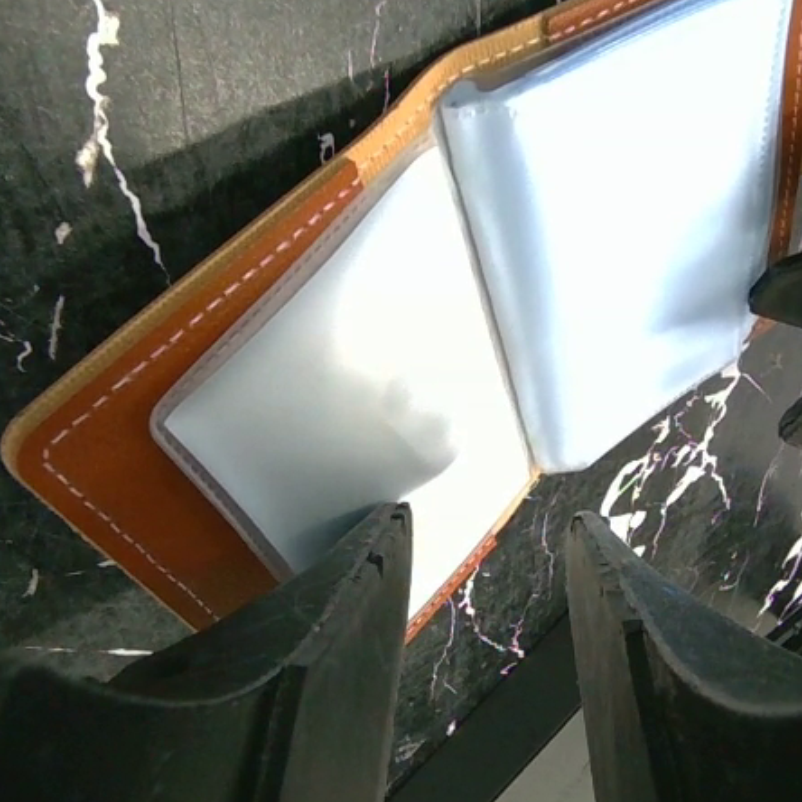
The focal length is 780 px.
How much reach is still needed along the approach axis to get level with the wallet?
=> Still 2.5 centimetres.
Is the gripper's aim off the wallet by no more than 2 centimetres?
=> no
